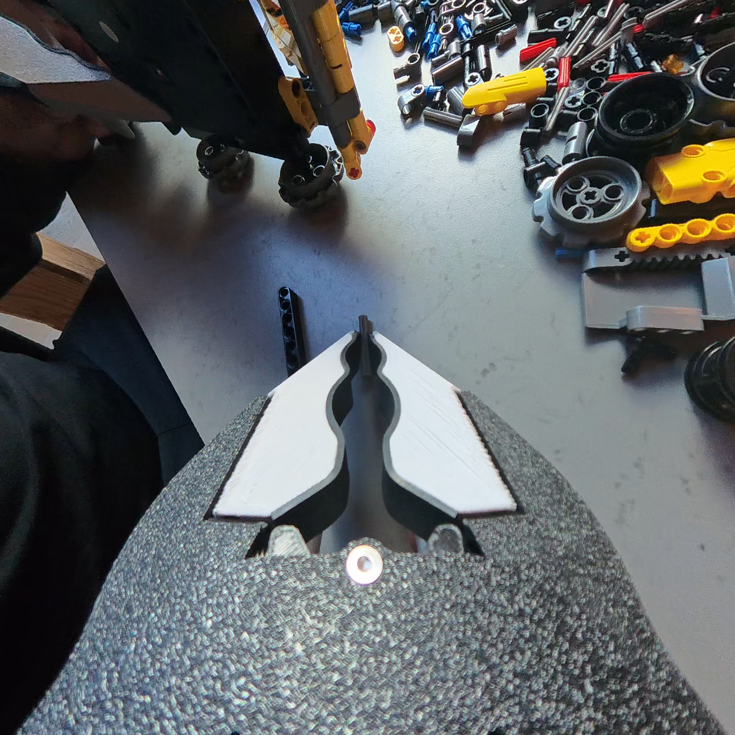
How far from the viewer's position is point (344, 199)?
0.178 m

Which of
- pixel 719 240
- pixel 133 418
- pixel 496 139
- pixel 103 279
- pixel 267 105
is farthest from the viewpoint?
pixel 103 279

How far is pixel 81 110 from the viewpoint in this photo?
169 millimetres

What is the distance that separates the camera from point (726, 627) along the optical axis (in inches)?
3.76

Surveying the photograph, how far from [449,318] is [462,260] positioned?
0.098ft

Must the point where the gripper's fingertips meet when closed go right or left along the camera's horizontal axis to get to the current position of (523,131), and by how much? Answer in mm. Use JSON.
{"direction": "right", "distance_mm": 73}

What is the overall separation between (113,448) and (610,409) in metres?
0.357

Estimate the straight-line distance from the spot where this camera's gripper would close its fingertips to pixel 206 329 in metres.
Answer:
0.106

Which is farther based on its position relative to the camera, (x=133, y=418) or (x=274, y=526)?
(x=133, y=418)

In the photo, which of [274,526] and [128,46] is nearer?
[274,526]

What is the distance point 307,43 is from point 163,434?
1.075ft

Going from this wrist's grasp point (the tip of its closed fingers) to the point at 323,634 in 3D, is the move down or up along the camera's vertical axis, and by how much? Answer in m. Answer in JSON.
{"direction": "down", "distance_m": 0.052}

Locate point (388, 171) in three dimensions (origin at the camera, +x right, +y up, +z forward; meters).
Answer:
(0.012, 0.110, 0.173)

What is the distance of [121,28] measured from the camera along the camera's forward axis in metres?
0.129

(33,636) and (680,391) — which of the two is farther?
(33,636)

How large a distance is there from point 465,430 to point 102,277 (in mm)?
472

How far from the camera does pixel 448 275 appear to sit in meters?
0.149

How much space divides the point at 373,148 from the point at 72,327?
1.341ft

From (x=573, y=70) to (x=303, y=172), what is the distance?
139mm

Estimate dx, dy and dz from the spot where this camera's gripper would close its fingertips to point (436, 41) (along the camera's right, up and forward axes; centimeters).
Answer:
(3.9, 17.0, 2.1)

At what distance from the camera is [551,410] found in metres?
0.123

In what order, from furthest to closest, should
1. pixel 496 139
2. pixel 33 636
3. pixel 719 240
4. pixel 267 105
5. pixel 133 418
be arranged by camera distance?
pixel 133 418, pixel 33 636, pixel 496 139, pixel 267 105, pixel 719 240

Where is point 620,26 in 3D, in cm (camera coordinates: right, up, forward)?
(11.9, 16.0, 14.5)

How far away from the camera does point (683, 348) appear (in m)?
0.114

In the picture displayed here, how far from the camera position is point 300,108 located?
142 millimetres

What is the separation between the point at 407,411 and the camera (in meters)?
0.090

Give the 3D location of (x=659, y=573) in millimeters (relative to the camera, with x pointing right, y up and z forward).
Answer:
(98, -69, 103)
